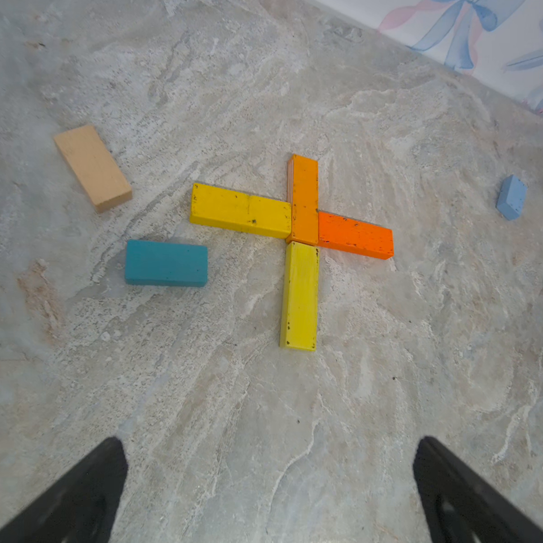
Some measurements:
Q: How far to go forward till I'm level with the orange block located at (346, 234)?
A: Roughly 22.1 cm
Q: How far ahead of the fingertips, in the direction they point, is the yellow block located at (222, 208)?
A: Roughly 19.0 cm
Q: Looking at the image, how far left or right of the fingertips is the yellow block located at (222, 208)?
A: 4.2 cm to the left
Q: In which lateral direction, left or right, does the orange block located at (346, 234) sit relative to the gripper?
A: Right
